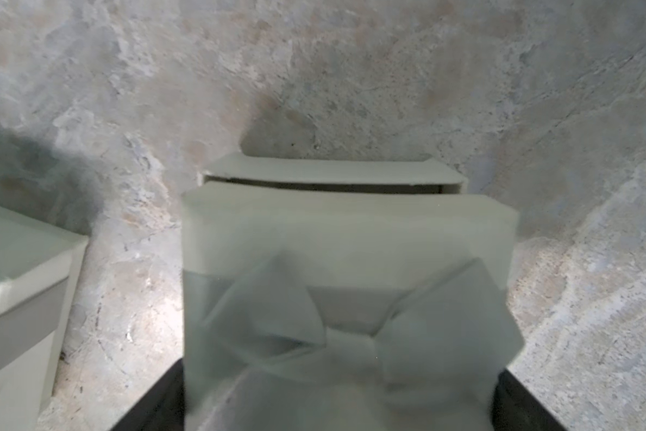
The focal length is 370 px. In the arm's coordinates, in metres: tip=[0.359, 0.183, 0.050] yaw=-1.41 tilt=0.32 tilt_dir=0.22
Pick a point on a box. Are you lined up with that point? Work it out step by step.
Box: at (26, 277)
Where the gripper would land: (333, 381)
Gap right in the picture ≈ -0.093 m
Gap up in the picture ≈ 0.018 m
Picture right, in the arm's axes = (cos(yaw), sin(yaw)) = (cos(-1.41), sin(-1.41)) = (0.160, -0.987)
Picture up, in the arm's axes = (-sin(yaw), cos(yaw)) = (0.987, 0.160)
Move = gap right × picture right + gap up × picture up = -0.093 × (0.160, -0.987) + 0.018 × (0.987, 0.160) = (0.003, 0.095) m
Target = tip + move = (0.359, 0.183) + (0.003, 0.095) = (0.362, 0.278) m
Distance to move = √(0.003² + 0.095²) = 0.095 m
Lined up (within 0.02 m)? 0.095 ≥ 0.02, so no
